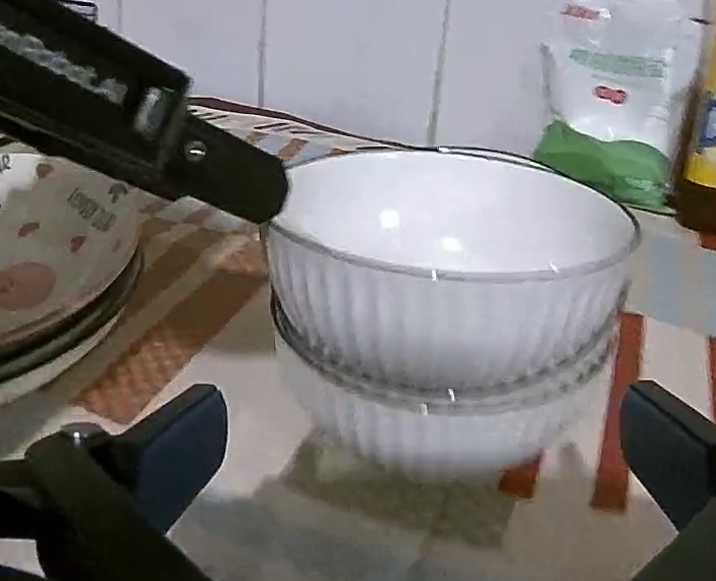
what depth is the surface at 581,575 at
0.231 m.

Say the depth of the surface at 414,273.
0.187 m.

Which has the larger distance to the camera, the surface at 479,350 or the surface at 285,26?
The surface at 285,26.

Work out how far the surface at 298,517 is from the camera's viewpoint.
0.253 m.

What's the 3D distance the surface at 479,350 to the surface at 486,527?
0.085 m.

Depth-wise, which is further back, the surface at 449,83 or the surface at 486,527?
The surface at 449,83.

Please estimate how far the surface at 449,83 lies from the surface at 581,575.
0.418 m.

